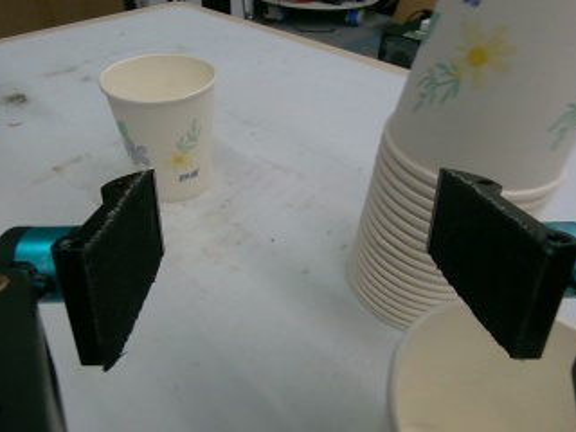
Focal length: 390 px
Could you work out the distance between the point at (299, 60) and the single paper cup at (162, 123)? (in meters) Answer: Estimated: 0.301 m.
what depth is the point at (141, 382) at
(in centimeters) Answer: Approximately 17.6 cm.
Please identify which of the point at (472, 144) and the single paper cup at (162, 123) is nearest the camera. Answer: Closer: the point at (472, 144)
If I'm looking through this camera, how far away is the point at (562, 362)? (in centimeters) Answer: About 12.1 cm from the camera.
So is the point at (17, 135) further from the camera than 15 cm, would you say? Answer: yes
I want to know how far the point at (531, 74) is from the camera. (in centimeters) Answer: It's 12.2 cm away.
